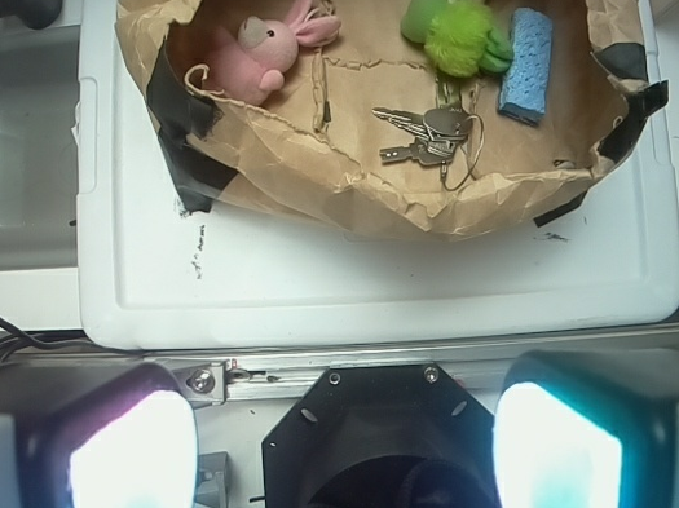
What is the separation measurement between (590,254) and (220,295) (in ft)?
0.816

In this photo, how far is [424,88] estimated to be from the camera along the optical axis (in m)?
0.291

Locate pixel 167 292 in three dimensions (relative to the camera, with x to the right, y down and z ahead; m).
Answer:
(-0.115, 0.026, 0.282)

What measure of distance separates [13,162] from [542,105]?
14.79 inches

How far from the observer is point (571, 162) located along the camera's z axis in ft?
0.848

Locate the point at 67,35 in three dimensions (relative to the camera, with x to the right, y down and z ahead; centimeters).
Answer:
(-20.6, -16.5, 29.8)

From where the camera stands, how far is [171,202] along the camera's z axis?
0.284 m

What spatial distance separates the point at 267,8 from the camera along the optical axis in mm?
291

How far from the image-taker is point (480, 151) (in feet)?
0.940

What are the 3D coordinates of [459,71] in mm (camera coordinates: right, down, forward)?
(78, -117, 270)

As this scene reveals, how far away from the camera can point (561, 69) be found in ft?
0.921

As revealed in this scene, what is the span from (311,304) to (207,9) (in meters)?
0.221

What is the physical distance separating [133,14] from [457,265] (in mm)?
230

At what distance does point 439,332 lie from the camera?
281 millimetres

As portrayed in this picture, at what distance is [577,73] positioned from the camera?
0.275 metres

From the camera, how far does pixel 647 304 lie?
28.1 centimetres

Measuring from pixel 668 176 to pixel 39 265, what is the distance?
44.9 cm

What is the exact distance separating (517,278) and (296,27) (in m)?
0.220
